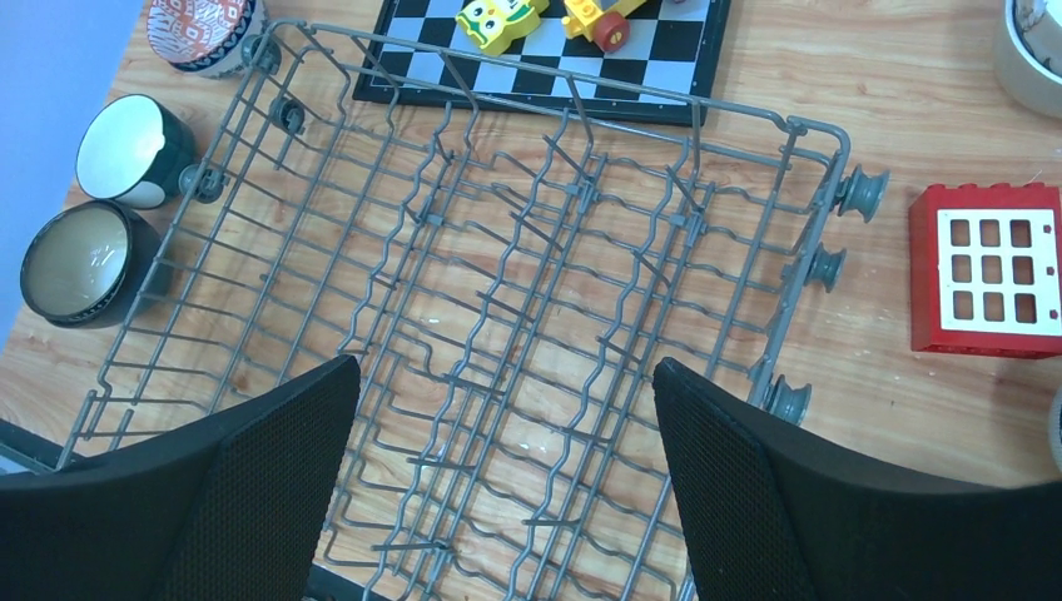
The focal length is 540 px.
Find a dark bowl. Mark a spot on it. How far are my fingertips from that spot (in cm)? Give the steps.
Where the fingertips would meet: at (504, 368), depth ≈ 14.9 cm
Dark bowl: at (94, 249), depth ≈ 49.2 cm
Forward = object depth - fingertip depth = 49.2 - 14.9 = 34.3 cm
Right of the fingertips ≈ -39.2 cm
Down from the fingertips ≈ -6.3 cm
Total distance = sqrt(forward^2 + right^2 + down^2) = sqrt(34.3^2 + (-39.2)^2 + (-6.3)^2) = 52.5 cm
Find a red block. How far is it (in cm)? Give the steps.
Pixel: (982, 231)
Edges: (984, 188), (984, 354)
Apparent span = 354 - 188 = 166 px
Real span ≈ 9.8 cm
Depth = focal length * real span / apparent span = 540 * 9.8 / 166 = 31.9 cm
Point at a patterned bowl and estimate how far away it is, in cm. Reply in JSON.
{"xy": [197, 28], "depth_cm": 52.4}
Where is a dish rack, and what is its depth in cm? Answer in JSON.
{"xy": [492, 249], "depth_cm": 43.9}
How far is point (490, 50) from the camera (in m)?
0.448
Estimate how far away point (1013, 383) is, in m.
0.315
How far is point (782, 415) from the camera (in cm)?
27.1
